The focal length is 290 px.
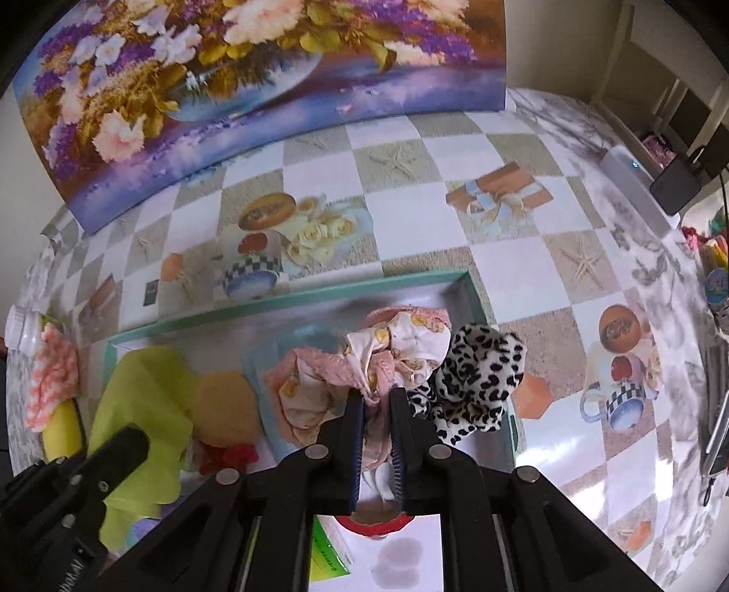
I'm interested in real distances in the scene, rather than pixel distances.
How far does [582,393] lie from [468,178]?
0.635 feet

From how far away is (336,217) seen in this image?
0.723 ft

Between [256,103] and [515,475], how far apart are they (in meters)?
0.34

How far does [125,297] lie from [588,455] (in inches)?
17.01

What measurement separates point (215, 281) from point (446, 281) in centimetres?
17.7

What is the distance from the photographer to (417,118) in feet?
0.86

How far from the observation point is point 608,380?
0.15 m

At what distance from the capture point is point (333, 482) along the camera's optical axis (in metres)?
0.07

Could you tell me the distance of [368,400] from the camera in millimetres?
111

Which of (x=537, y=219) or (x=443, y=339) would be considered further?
(x=537, y=219)

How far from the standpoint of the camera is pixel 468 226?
8.12 inches

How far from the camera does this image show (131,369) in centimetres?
12.1

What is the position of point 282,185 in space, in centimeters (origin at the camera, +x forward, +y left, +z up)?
(24.2, 7.4, 10.2)

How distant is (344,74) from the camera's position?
0.23 meters

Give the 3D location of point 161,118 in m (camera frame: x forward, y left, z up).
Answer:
(0.211, 0.220, 0.199)

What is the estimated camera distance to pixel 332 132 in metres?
0.27

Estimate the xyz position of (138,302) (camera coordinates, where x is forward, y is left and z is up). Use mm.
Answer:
(219, 220, -1)

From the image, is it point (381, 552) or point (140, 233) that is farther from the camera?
point (140, 233)

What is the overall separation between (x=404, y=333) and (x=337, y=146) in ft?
0.69

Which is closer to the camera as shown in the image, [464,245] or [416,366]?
[416,366]

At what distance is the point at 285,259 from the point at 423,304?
107 millimetres

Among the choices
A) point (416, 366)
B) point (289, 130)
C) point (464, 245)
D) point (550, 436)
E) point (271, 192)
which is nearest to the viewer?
point (416, 366)

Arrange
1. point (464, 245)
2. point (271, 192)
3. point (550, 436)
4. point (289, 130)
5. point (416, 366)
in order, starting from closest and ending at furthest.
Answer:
point (416, 366), point (550, 436), point (464, 245), point (271, 192), point (289, 130)
